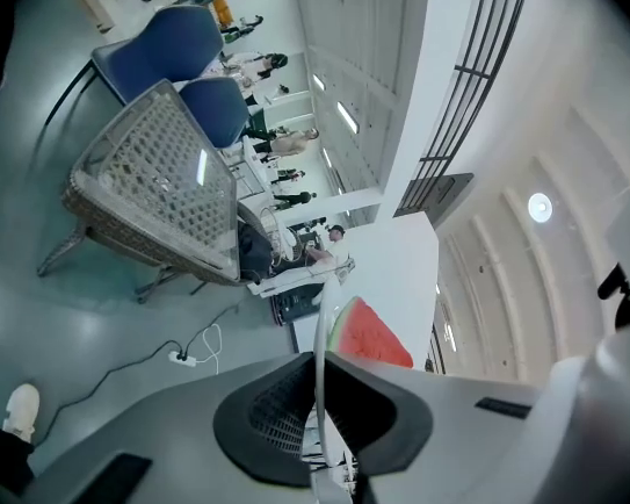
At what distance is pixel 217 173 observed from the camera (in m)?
0.73

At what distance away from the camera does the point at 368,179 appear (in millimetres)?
3878

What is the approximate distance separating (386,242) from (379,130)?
2.17 meters

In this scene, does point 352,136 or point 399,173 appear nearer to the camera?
point 399,173

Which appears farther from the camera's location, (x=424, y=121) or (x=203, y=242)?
(x=424, y=121)

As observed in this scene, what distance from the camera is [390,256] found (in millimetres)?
3524

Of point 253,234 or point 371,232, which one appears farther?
point 371,232

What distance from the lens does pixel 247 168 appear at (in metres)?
2.00

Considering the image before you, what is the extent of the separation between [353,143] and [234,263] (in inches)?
178.79

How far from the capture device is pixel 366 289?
3393mm

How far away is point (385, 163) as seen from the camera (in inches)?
99.45

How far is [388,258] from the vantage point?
11.532 ft

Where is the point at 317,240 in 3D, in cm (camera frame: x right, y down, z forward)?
(4.0, -18.9, 297.5)

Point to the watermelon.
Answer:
[371, 335]

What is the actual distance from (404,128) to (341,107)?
218.8 cm

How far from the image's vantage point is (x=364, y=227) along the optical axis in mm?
3756

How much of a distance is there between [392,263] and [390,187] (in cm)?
152.3

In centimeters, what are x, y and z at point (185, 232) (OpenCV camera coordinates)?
(-38.3, -6.3, 45.0)
